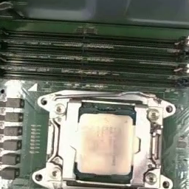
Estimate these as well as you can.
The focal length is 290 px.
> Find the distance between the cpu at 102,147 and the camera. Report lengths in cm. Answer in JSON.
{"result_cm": 21.0}
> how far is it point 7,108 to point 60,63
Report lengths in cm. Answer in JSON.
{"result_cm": 5.2}
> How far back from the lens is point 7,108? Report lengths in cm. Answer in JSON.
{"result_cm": 21.8}
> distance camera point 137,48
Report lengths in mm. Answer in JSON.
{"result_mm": 223}
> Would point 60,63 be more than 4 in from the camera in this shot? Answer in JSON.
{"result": true}
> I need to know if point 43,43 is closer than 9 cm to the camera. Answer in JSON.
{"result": false}
